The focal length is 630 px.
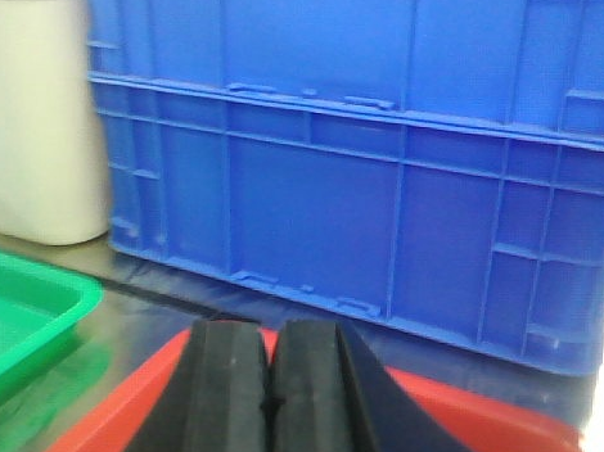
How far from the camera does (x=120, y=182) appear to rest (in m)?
0.550

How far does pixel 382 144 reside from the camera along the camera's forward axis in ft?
1.410

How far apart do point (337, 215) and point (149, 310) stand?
0.557 ft

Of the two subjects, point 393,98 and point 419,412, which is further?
point 393,98

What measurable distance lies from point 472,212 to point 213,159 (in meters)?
0.200

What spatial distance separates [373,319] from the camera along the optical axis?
1.577 feet

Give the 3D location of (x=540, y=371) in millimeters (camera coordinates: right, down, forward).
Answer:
(160, 98, 443)

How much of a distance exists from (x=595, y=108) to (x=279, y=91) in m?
0.203

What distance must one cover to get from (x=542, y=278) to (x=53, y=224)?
0.419 metres

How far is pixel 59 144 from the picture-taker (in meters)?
0.545

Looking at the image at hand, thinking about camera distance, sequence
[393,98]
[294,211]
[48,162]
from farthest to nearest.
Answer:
[48,162]
[294,211]
[393,98]

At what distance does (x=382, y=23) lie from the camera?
1.320 ft

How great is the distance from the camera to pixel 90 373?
0.434 metres

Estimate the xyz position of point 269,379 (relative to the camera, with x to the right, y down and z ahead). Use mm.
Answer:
(-5, 23, 98)

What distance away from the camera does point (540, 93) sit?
37.9cm

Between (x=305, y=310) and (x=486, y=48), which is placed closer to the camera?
(x=486, y=48)

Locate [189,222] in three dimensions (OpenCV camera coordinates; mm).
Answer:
(-95, -3, 533)

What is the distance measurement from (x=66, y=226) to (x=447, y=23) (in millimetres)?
387

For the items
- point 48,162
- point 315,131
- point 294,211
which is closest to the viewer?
point 315,131

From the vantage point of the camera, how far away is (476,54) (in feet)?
1.267

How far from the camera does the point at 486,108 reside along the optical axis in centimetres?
39.6

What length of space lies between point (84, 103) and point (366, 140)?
262 millimetres
